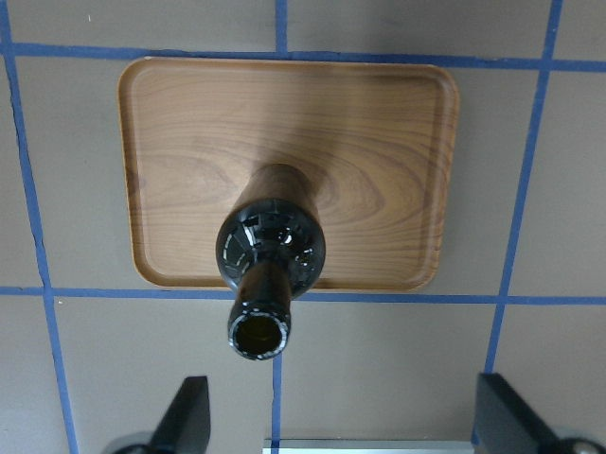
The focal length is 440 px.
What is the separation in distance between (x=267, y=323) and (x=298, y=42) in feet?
0.935

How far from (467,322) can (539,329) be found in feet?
0.272

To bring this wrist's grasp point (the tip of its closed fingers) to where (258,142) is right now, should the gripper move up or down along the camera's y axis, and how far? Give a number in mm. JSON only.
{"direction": "up", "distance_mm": 138}

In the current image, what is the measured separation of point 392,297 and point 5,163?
407mm

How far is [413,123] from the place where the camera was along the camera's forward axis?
411 mm

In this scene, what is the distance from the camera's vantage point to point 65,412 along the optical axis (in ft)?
1.665

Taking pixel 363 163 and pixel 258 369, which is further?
pixel 258 369

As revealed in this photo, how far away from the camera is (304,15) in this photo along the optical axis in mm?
383

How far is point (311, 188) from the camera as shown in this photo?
1.404 feet

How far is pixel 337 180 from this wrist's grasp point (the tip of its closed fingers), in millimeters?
286

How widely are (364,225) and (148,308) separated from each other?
0.804ft

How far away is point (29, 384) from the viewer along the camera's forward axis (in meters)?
0.494

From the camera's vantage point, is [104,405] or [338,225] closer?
[338,225]

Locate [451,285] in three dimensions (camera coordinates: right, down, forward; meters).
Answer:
(0.153, 0.063, 0.466)

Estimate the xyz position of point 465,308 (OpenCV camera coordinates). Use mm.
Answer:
(172, 90, 476)

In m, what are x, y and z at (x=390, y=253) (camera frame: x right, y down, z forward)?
(0.086, 0.029, 0.451)

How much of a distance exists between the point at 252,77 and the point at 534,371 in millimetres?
447

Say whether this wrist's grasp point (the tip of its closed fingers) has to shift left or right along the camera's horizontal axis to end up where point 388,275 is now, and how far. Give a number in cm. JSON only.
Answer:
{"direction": "right", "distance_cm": 7.4}

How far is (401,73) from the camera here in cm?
39.7

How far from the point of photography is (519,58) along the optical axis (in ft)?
1.304

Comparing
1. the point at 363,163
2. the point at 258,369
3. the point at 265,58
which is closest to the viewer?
the point at 265,58

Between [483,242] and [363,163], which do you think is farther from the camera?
[483,242]

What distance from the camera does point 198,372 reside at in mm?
493

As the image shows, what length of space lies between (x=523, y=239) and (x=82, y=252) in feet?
1.482

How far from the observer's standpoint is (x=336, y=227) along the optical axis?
1.449ft

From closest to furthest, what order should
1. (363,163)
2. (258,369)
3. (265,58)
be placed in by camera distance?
(265,58), (363,163), (258,369)

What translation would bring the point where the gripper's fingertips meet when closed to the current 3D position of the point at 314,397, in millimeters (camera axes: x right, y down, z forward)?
(-3, 141, 347)
